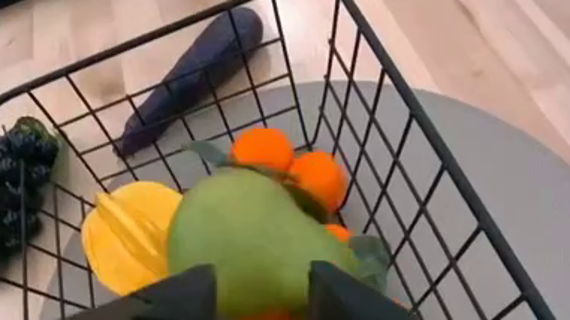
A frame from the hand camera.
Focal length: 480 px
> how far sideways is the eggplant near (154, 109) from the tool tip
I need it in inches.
Left 2.4 inches.
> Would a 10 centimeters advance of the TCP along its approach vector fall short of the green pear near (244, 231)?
No.
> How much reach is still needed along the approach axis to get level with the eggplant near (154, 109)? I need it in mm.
About 302 millimeters.
